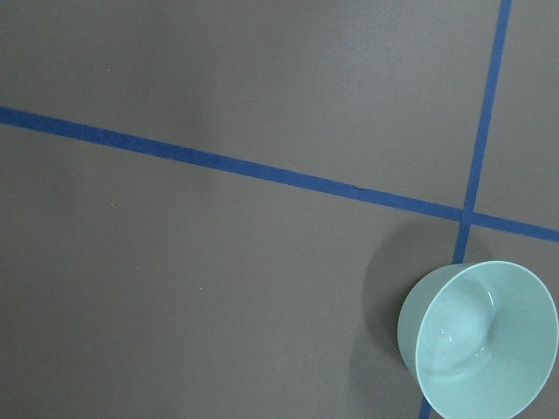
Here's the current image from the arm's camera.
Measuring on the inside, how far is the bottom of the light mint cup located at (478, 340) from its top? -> 4.1 cm
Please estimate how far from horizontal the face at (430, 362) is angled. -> 11°
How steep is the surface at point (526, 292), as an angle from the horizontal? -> 67°
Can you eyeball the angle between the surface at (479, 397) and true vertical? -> 20°
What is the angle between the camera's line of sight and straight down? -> 14°
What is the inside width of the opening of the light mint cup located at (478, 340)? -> 11.2 cm
